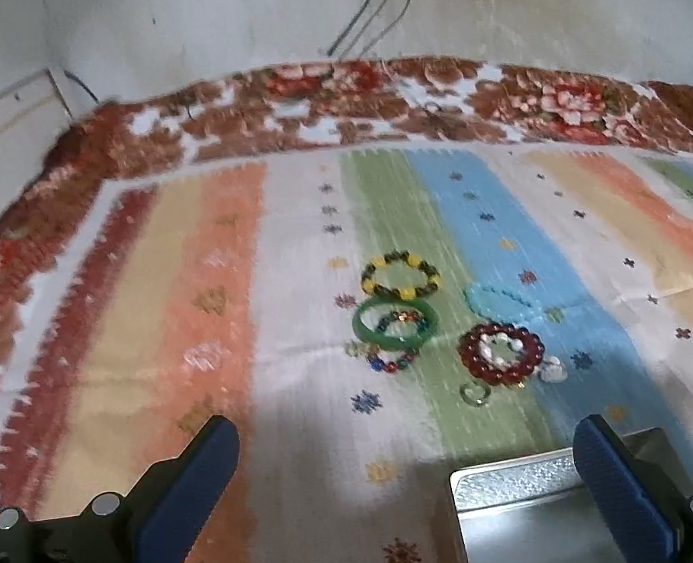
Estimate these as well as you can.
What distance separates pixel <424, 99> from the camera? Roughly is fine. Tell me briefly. Approximately 0.84 metres.
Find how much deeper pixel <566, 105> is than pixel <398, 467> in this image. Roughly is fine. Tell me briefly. Close to 0.55 metres.
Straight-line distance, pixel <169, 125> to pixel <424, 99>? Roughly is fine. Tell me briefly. About 0.56 metres apart.
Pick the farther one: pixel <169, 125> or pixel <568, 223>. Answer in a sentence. The more distant is pixel <169, 125>.
